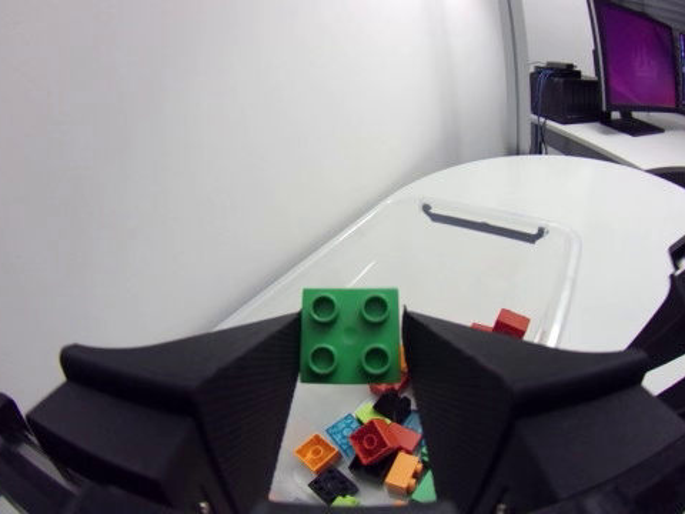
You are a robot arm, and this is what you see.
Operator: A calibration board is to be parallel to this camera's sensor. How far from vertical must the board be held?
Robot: About 34 degrees.
